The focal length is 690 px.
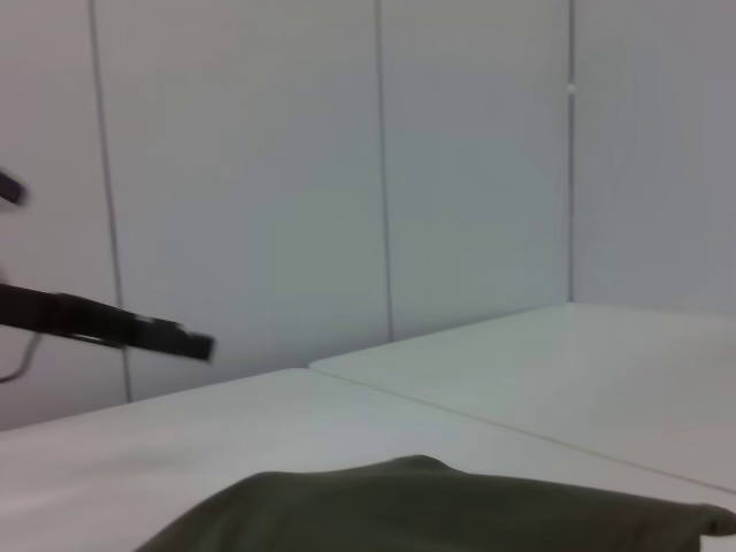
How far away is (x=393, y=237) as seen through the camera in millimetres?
1083

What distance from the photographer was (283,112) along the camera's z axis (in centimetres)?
95.8

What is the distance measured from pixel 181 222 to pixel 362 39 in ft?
1.246

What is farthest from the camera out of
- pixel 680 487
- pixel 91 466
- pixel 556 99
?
pixel 556 99

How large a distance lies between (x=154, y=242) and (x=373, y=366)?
1.055 ft

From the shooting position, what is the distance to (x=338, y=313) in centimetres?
104.2

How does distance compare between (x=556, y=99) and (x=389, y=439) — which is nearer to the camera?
(x=389, y=439)

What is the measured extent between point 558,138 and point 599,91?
102 mm

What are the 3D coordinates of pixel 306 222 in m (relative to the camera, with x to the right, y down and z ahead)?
(-0.099, -0.078, 0.994)

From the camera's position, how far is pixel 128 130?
0.850 m

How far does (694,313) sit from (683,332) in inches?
5.69

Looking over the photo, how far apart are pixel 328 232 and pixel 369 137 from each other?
0.158 m

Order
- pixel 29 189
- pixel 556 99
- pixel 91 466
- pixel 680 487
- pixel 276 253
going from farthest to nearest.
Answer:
pixel 556 99 > pixel 276 253 > pixel 29 189 > pixel 91 466 > pixel 680 487

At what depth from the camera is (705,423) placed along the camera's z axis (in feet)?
2.050

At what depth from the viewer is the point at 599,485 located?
0.509m

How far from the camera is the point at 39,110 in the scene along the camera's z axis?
792mm

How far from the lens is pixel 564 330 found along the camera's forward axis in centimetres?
107.6

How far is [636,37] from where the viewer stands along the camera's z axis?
1.147 m

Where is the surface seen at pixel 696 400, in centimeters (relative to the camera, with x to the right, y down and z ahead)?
(31.6, 12.2, 69.2)

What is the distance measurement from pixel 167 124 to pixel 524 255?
25.98 inches

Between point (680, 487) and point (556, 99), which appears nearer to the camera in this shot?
point (680, 487)

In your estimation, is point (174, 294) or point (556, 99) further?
point (556, 99)

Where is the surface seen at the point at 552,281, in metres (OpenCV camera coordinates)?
(0.327, 0.007, 1.288)
